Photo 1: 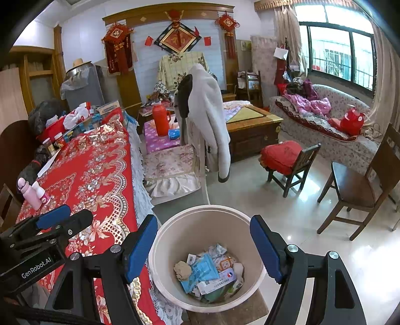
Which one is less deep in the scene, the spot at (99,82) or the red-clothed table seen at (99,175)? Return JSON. {"result": "red-clothed table seen at (99,175)"}
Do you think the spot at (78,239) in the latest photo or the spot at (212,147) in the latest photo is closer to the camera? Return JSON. {"result": "spot at (78,239) in the latest photo"}
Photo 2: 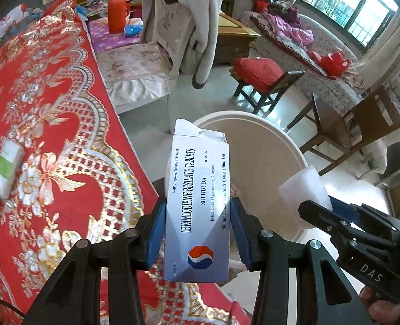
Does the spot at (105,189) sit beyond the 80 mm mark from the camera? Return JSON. {"result": true}
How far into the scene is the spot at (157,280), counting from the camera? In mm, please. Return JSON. {"result_mm": 124}
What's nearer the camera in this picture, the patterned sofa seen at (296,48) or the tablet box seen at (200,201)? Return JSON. {"result": "tablet box"}
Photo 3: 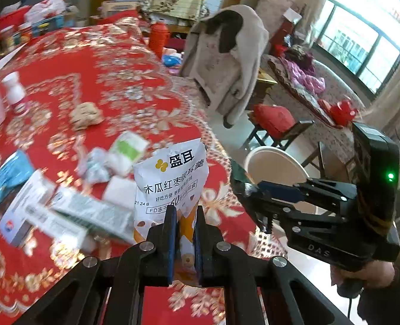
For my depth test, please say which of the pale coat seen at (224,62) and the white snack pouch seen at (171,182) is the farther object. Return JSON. {"result": "pale coat"}
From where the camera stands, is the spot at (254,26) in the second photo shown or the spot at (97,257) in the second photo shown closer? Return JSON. {"result": "spot at (97,257) in the second photo shown"}
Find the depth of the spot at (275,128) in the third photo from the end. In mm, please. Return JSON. {"result_mm": 1538}
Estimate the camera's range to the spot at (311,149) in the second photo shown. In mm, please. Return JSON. {"result_mm": 1013}
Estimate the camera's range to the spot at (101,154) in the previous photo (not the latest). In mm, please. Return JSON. {"result_mm": 162}
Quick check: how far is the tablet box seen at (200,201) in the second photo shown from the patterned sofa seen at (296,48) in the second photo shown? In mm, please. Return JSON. {"result_mm": 2256}
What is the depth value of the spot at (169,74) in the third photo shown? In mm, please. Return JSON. {"result_mm": 501}
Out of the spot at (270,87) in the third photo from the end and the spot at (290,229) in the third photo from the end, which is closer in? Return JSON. {"result": "spot at (290,229) in the third photo from the end"}
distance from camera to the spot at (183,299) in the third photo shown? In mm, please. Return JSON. {"result_mm": 191}
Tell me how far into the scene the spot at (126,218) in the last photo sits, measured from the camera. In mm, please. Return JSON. {"result_mm": 187}
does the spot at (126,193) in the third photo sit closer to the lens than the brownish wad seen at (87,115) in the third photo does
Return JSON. {"result": true}
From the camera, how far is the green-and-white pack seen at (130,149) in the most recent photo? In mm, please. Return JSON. {"result_mm": 276}
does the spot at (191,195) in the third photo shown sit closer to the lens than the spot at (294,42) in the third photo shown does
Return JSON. {"result": true}
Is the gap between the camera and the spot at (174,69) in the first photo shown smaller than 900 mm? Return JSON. {"result": false}
